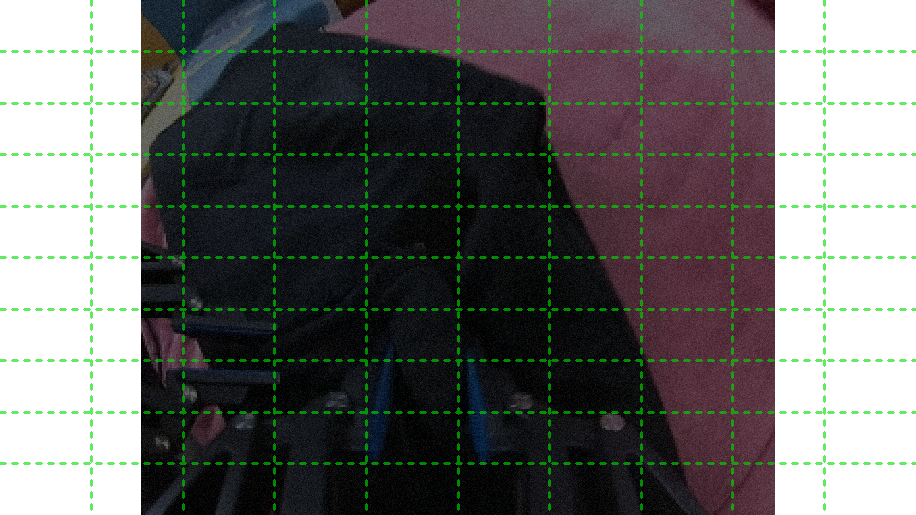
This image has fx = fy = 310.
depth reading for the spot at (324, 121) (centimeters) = 15.8
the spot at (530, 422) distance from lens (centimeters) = 7.1
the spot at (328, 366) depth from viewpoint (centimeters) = 12.4
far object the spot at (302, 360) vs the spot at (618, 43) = spot at (618, 43)
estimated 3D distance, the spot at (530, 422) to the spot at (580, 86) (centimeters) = 19.4
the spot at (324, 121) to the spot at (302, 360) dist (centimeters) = 13.6
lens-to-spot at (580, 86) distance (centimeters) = 16.8
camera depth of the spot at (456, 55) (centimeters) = 18.5
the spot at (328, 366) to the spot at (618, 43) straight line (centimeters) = 30.6
